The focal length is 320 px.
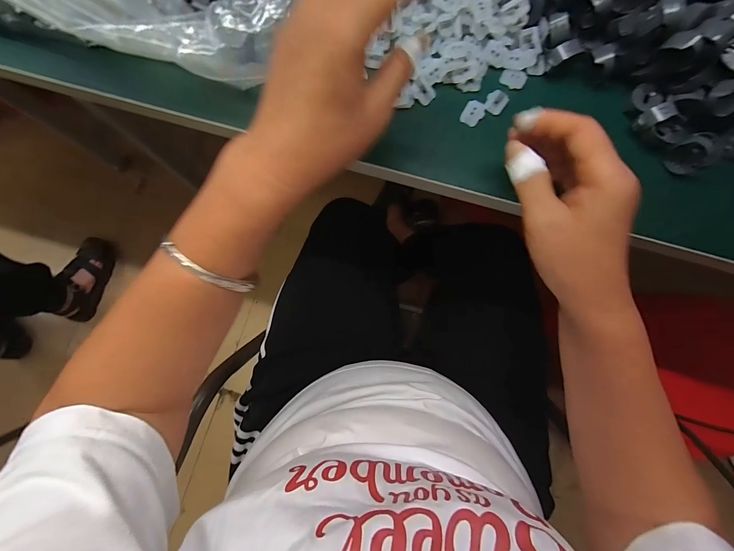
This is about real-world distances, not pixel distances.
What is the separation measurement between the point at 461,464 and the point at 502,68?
377 millimetres

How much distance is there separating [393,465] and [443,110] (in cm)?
31.7

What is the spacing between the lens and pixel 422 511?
0.684 feet

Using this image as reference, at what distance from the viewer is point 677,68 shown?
259 mm

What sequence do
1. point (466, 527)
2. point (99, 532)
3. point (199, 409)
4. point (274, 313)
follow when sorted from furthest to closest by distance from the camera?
1. point (274, 313)
2. point (199, 409)
3. point (466, 527)
4. point (99, 532)

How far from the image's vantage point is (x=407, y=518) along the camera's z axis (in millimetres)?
202

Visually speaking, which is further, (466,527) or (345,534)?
(466,527)

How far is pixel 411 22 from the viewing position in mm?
293

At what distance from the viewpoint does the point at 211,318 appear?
23.2cm

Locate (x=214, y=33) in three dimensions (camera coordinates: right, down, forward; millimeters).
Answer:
(-109, -174, 226)

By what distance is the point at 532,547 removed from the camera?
0.674 feet

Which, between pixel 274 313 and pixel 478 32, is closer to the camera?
pixel 478 32

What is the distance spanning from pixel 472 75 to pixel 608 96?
12.8cm

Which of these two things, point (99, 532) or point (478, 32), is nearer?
point (99, 532)

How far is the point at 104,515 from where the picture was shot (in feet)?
0.526

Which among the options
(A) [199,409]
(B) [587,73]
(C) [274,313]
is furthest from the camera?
(C) [274,313]

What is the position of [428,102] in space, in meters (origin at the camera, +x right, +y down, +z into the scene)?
(0.057, -0.161, 0.292)

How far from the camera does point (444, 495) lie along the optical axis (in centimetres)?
22.6

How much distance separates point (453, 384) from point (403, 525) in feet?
0.831

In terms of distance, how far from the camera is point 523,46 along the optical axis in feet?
0.950

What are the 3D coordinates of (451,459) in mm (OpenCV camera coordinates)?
(81, 177, 302)

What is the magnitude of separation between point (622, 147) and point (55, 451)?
0.479m

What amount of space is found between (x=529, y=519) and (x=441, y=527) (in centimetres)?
7.7
